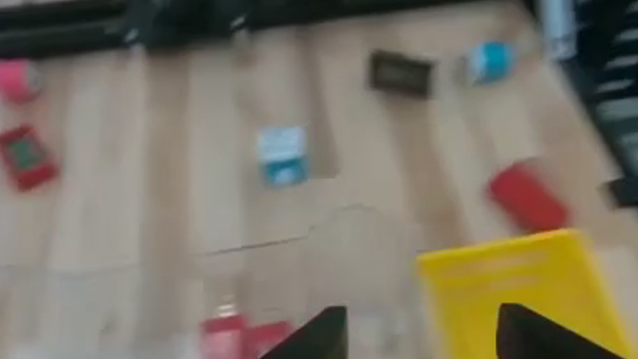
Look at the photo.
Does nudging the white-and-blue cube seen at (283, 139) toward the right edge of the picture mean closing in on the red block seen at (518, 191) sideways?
Yes.

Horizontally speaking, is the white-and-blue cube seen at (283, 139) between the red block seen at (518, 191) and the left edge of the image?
Yes.

